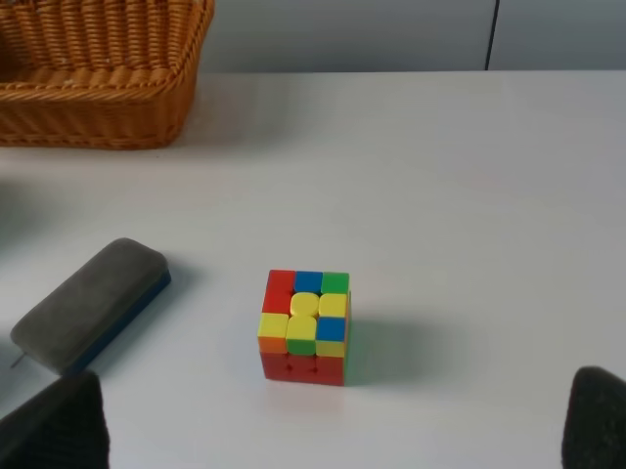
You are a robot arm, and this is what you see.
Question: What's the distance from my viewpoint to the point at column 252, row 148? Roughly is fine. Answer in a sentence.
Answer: From the lens, the point at column 252, row 148 is about 58 centimetres away.

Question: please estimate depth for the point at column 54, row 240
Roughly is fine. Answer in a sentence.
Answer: The distance from the camera to the point at column 54, row 240 is 52 centimetres.

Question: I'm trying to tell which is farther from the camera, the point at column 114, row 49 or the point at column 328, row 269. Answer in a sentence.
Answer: Between the point at column 328, row 269 and the point at column 114, row 49, the one that lies farther from the camera is the point at column 114, row 49.

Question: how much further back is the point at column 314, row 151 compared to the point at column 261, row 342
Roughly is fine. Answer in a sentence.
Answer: The camera's distance to the point at column 314, row 151 is greater than its distance to the point at column 261, row 342 by 20 centimetres.

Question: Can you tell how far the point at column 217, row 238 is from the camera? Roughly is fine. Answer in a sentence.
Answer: The camera sees the point at column 217, row 238 at a depth of 50 centimetres.

